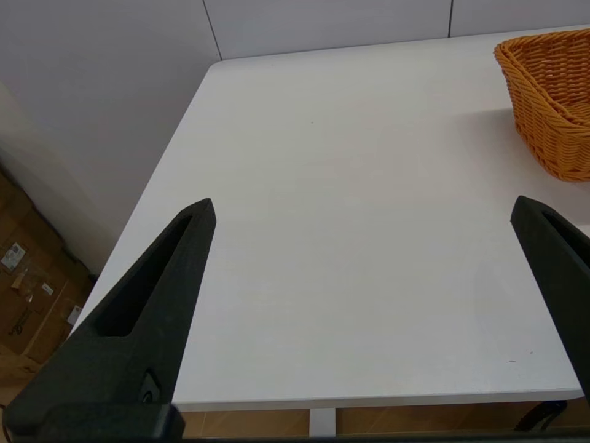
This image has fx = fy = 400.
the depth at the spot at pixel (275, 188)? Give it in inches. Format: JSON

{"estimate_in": 17.5}

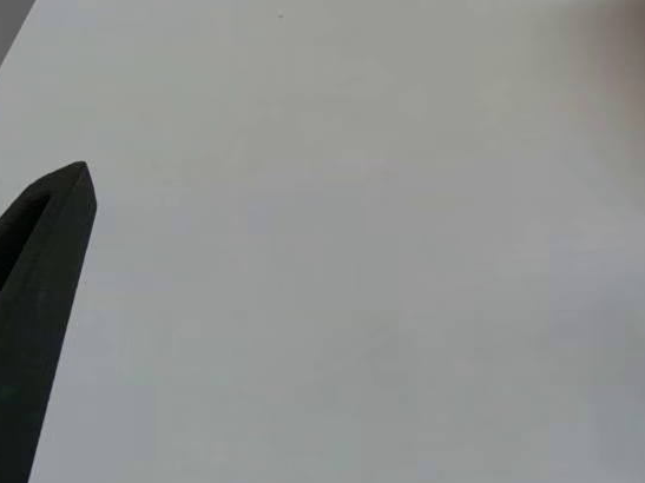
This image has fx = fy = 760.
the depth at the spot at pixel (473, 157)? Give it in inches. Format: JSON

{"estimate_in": 16.2}

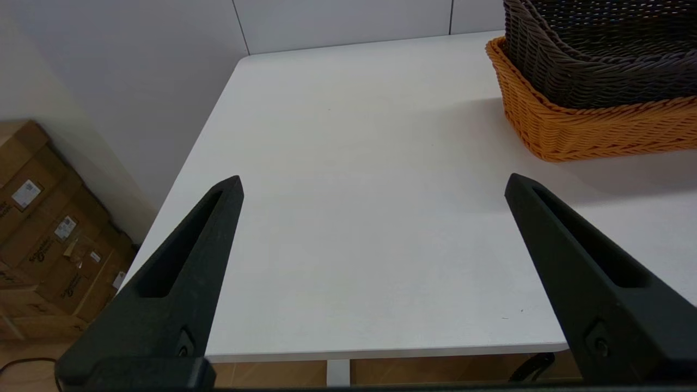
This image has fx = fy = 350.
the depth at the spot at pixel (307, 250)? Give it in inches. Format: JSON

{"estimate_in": 13.9}

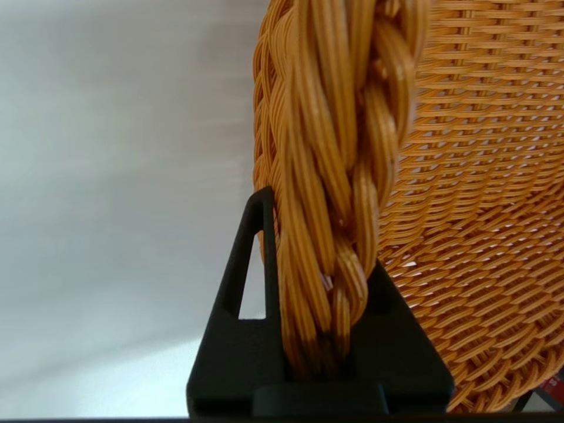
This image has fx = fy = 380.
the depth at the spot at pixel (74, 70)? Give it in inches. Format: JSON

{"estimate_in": 5.5}

